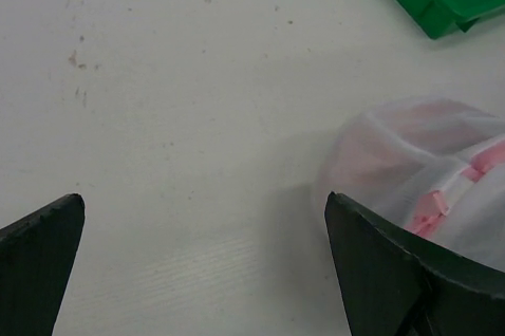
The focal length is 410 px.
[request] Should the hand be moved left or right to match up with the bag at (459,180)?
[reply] right
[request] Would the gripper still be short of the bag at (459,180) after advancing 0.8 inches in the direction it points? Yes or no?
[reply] yes
